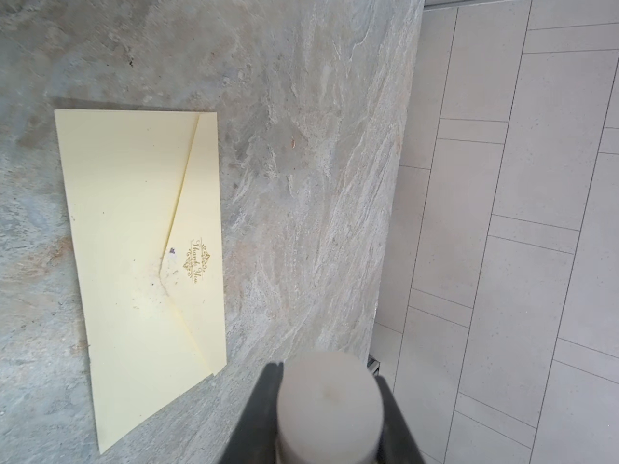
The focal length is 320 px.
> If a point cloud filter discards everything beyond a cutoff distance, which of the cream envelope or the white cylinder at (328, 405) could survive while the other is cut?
the white cylinder
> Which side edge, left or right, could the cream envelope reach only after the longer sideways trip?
right
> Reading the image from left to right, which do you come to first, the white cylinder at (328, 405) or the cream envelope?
the cream envelope
